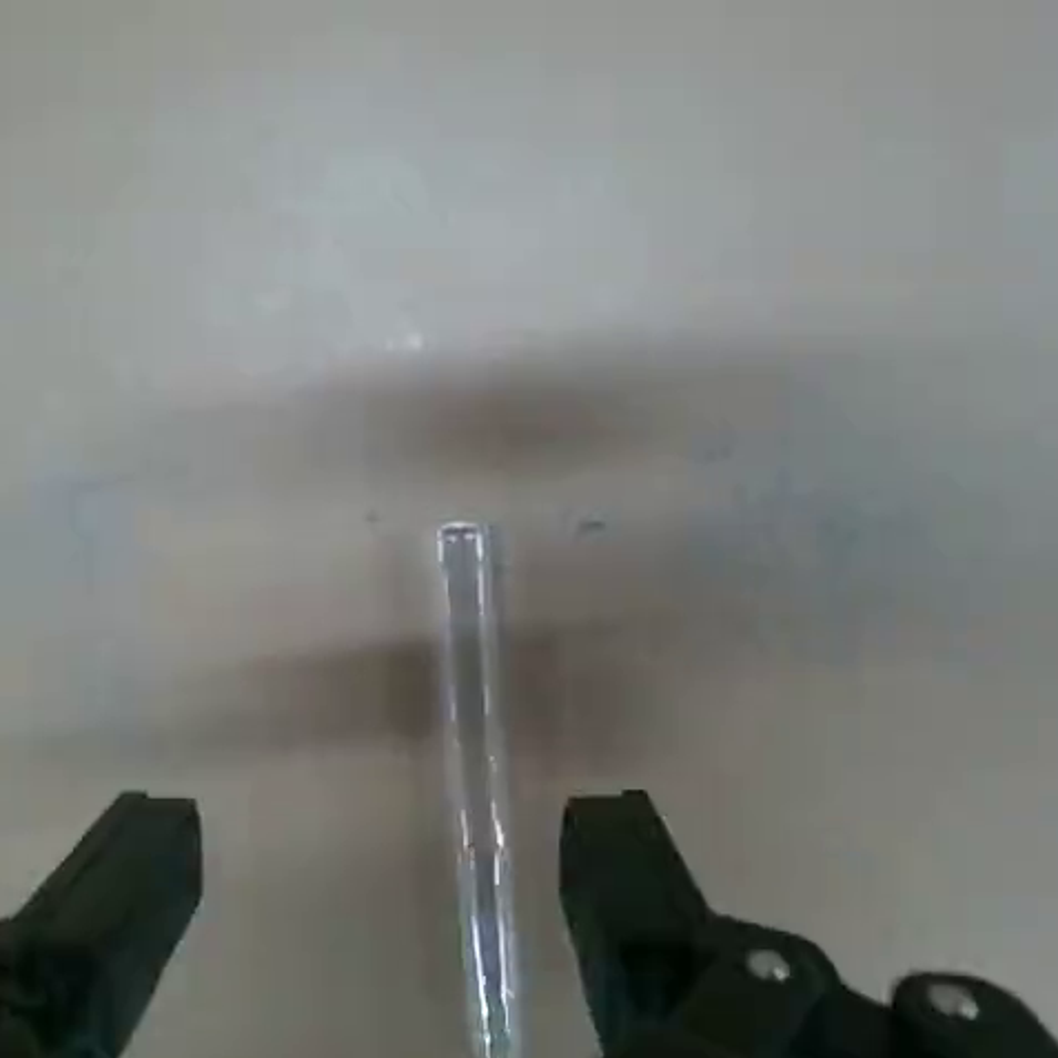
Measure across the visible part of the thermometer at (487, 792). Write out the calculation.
Actual size ≈ 1.8 cm
Opposite edges: (450, 795), (509, 791)
Size in pixels = √((509 - 450)² + (795 - 791)²) = 59 px
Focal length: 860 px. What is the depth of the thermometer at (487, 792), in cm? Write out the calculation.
Depth = focal length · actual size / size in pixels = 860 · 1.8 / 59 = 26.2 cm
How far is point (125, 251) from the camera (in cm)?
23.1
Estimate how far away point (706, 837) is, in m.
0.26
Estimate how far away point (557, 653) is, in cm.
24.9
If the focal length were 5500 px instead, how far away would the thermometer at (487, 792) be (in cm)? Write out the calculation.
Depth = focal length · actual size / size in pixels = 5500 · 1.8 / 59 = 167.8 cm
